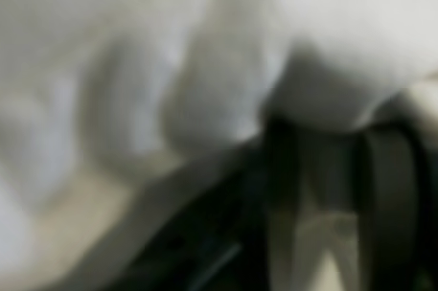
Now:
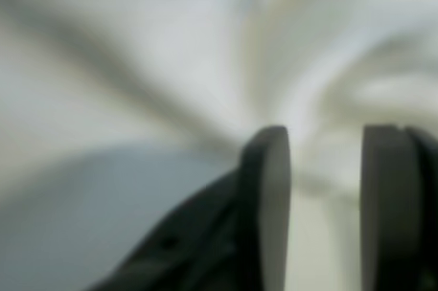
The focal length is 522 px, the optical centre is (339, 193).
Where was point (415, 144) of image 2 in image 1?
on the gripper
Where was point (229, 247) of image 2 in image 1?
on the gripper
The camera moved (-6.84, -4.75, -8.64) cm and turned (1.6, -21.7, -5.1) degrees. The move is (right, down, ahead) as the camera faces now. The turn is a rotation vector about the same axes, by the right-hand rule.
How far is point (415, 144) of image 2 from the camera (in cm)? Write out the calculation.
In image 1: it moves with the camera, so can't triangulate
Depth ≈ 9.7 cm
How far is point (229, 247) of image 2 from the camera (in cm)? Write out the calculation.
In image 1: it moves with the camera, so can't triangulate
Depth ≈ 8.6 cm
